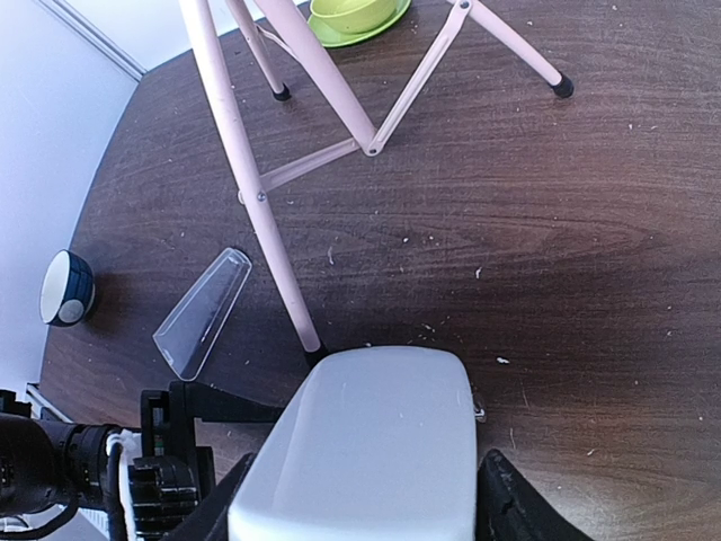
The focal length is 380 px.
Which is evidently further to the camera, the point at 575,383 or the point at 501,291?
the point at 501,291

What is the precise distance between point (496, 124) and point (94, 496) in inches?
16.24

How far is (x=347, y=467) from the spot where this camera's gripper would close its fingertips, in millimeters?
21

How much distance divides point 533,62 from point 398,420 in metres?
0.290

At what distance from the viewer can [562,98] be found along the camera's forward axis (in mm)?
299

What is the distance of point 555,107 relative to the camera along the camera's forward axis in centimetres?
29.9

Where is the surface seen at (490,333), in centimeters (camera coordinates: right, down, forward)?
(9.1, 4.7, 26.6)

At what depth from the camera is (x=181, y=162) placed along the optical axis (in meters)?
0.486

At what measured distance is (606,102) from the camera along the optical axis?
28.1 cm

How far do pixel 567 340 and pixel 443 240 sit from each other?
0.409ft

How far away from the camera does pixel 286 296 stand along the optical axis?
9.81 inches

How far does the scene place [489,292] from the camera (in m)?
0.275

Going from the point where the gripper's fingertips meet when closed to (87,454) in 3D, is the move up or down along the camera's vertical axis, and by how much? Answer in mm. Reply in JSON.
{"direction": "down", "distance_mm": 53}

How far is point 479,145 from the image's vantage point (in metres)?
0.316

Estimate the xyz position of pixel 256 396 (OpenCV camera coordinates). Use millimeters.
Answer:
(-99, 115, 322)

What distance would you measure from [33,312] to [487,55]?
83.4cm

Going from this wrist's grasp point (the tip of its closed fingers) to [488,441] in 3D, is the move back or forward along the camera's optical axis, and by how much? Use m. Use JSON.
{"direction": "forward", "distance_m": 0.149}

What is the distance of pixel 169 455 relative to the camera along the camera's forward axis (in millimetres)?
162

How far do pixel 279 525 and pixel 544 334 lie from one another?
237mm

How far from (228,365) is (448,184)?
0.263m

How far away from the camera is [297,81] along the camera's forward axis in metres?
0.442

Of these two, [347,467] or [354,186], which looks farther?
[354,186]

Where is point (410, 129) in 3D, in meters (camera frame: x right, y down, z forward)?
(0.043, -0.134, 0.350)

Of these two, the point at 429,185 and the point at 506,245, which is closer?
the point at 506,245

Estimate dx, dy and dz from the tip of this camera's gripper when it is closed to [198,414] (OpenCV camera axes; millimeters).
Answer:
(-91, 24, 90)

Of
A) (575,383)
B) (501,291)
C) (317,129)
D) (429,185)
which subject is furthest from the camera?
(317,129)

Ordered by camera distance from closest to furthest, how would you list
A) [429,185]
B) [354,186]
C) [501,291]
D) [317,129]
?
[501,291] < [429,185] < [354,186] < [317,129]
